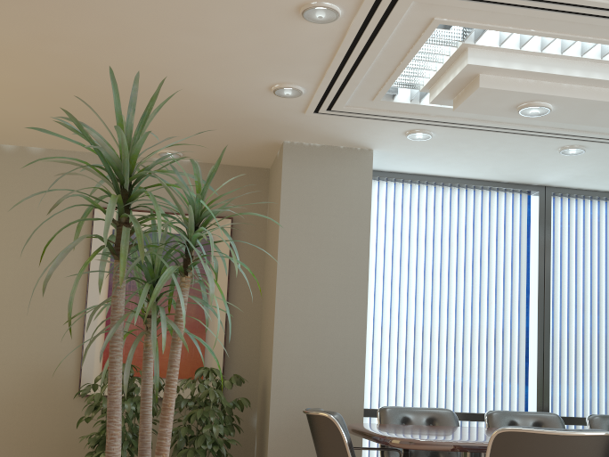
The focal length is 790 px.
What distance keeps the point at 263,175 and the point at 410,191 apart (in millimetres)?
1459

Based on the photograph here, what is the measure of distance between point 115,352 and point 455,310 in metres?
5.45

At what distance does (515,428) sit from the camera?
3.64 m

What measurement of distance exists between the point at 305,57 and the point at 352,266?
2.21 m

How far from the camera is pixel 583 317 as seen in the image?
784cm

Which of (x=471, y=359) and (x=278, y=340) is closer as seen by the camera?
(x=278, y=340)

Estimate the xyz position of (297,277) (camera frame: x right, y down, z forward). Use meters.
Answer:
(-0.06, 0.41, 6.60)

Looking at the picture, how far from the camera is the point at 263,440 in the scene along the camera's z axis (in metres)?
6.60

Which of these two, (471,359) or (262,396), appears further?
(471,359)

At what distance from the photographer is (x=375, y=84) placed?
542cm

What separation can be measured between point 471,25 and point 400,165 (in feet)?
9.68

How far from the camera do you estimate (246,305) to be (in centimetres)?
742

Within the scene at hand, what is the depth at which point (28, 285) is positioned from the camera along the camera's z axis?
280 inches

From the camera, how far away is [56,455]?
6897mm

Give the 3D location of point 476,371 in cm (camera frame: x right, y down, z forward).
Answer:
(167, 138, 752)

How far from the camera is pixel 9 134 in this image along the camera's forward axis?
698cm

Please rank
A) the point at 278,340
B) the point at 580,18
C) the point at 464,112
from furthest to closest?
the point at 278,340
the point at 464,112
the point at 580,18

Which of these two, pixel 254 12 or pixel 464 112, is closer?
pixel 254 12

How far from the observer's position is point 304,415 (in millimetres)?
6406

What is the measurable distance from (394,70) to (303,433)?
9.91ft

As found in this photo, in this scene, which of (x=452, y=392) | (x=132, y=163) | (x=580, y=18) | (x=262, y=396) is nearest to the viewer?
(x=132, y=163)

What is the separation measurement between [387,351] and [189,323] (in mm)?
1892

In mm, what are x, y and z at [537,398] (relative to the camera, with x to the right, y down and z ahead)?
(2240, 1635, 7450)
